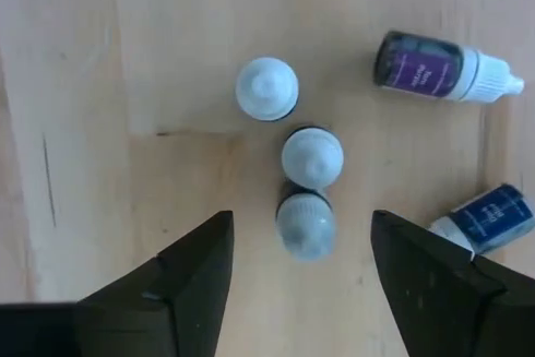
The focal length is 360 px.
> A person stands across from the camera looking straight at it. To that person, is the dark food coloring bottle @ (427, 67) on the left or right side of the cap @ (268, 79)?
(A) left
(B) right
A
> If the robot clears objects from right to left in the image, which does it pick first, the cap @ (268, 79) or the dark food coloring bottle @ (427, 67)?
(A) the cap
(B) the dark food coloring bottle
B
